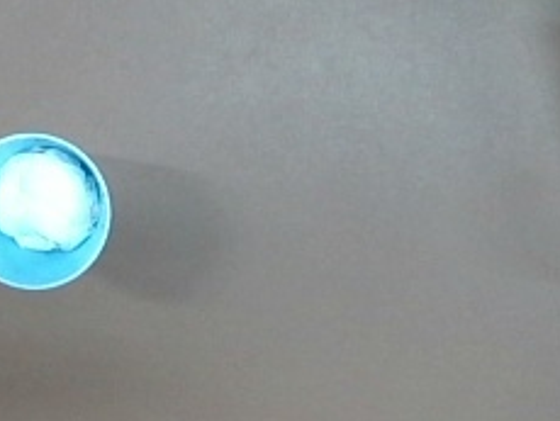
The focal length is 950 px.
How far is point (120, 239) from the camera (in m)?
0.548
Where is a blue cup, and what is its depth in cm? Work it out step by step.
Pixel: (18, 266)
Endpoints: (32, 135), (32, 288)
Span in the image = 288 - 135 = 153 px
Physical span ~ 8.6 cm
Depth = focal length * physical span / span in the image = 950 * 8.6 / 153 = 53.4 cm
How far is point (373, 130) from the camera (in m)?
0.533
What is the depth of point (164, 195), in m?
0.543
